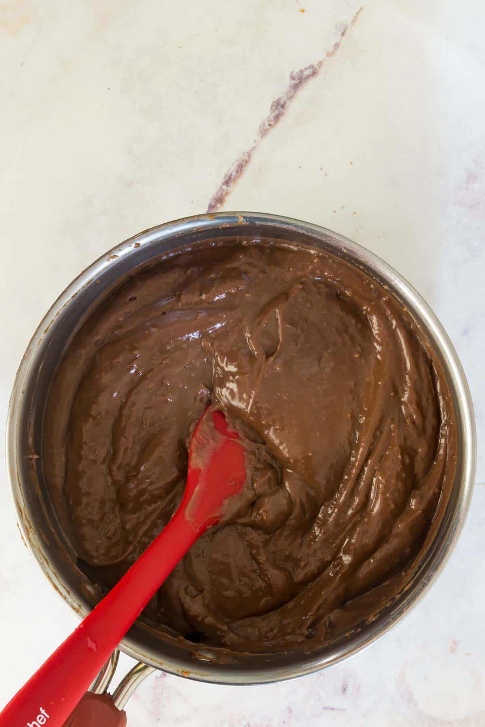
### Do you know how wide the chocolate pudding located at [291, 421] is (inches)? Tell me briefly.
7.3 inches or so.

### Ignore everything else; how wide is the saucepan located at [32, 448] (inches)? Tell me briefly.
It's about 7.8 inches across.

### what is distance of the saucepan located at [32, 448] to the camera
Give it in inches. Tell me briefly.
Maybe 13.3 inches.

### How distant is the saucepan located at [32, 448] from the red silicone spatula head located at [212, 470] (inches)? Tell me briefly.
Looks like 3.1 inches.

